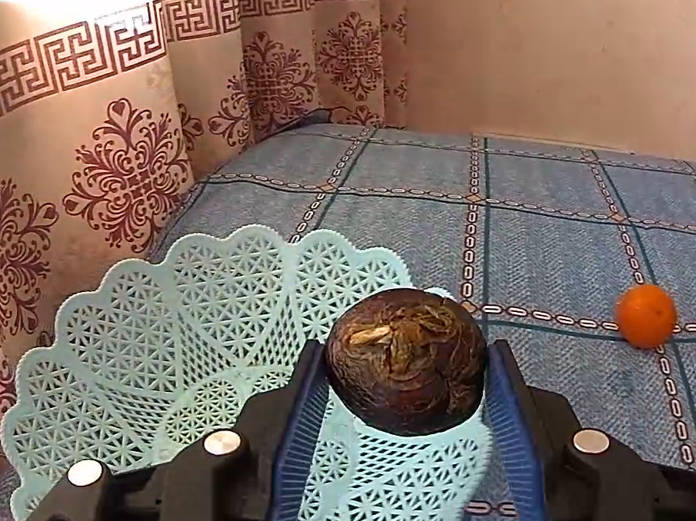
Rotating the image by a half turn, which half holds the woven blue checked cloth at [600, 223], right or left?
left
Would panning the wrist camera slightly right bring the woven blue checked cloth at [600, 223] nearer the image centre?
yes
